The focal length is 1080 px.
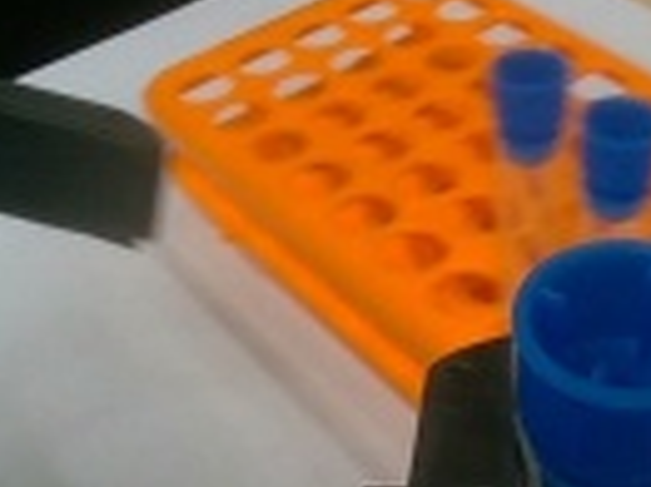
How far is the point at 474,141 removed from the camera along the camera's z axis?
0.326 meters

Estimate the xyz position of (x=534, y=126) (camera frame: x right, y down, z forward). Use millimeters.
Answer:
(42, -23, 214)

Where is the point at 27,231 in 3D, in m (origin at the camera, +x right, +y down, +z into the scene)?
(-0.102, -0.003, 0.403)

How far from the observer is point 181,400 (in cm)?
32.8

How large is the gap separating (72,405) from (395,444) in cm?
10.1

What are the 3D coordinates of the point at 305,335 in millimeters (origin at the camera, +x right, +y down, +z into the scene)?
(-5, 29, 340)

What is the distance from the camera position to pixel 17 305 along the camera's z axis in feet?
1.224

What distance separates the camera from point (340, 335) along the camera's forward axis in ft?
1.055

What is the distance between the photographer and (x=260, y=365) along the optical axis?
13.12 inches

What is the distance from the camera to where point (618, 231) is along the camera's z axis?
203 mm

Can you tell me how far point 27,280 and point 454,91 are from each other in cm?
15.7

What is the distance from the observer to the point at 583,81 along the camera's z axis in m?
0.344

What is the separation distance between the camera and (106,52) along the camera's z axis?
0.493 metres

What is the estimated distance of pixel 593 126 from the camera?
0.193 metres
